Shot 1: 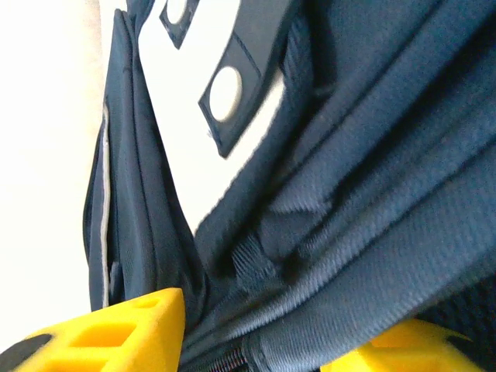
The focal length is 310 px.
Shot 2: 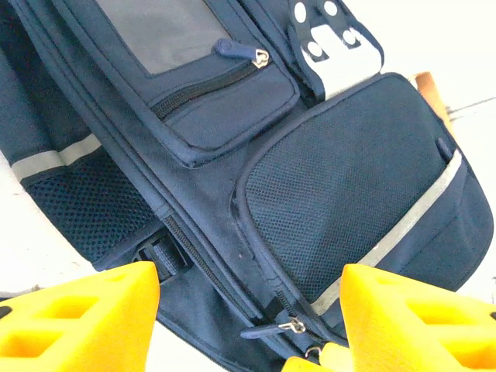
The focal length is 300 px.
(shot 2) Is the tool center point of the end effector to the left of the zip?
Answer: no
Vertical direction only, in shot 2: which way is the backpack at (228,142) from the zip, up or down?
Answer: down
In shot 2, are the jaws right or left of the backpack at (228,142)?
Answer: right
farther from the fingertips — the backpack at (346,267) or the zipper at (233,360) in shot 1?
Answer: the backpack
